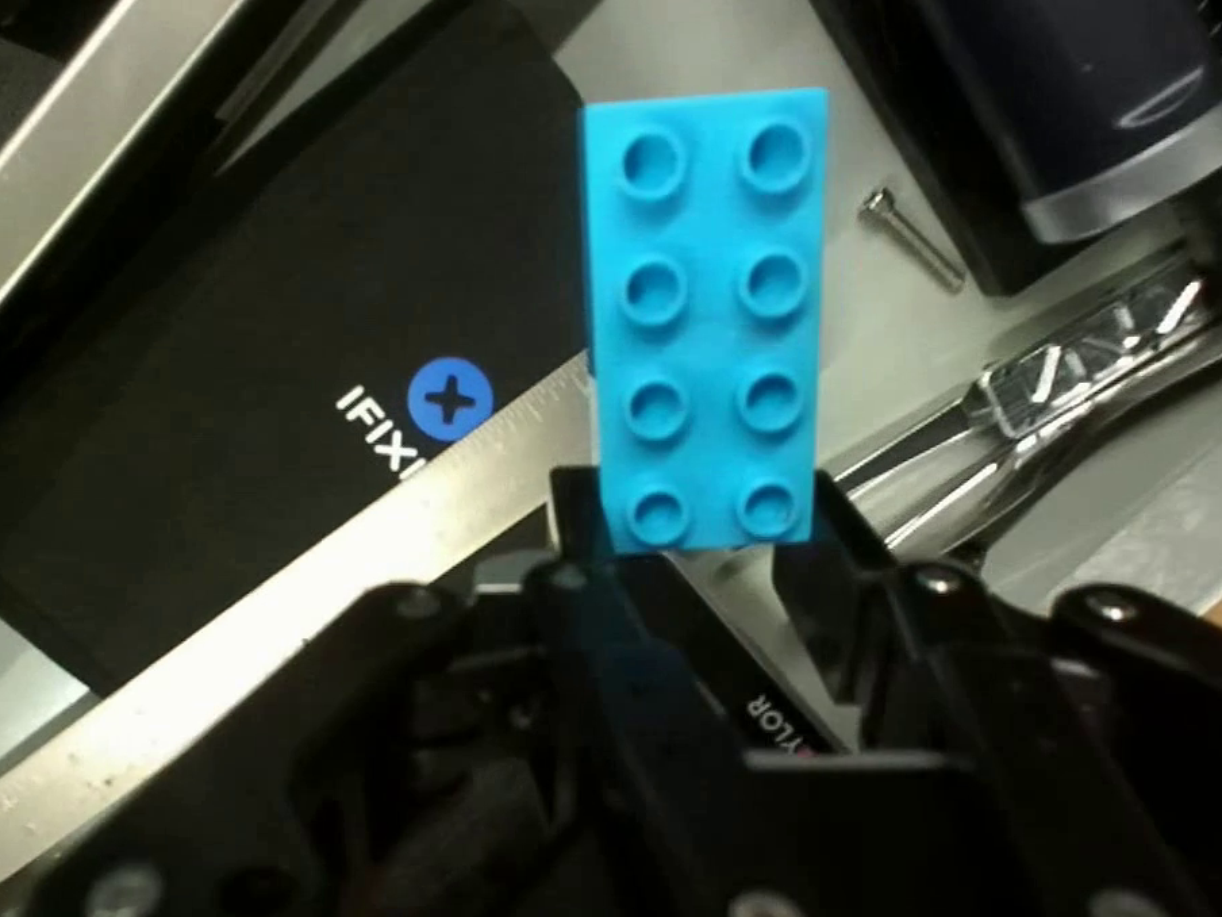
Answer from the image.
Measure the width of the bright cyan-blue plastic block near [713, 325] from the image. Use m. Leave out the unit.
0.032
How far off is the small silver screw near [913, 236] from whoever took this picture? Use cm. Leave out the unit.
25.5
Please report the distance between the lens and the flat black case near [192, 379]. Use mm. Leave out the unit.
268
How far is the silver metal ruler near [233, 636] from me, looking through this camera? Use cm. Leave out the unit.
27.3
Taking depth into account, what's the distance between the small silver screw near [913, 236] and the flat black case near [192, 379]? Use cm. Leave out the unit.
19.3
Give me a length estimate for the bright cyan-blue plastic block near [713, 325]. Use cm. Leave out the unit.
6.4
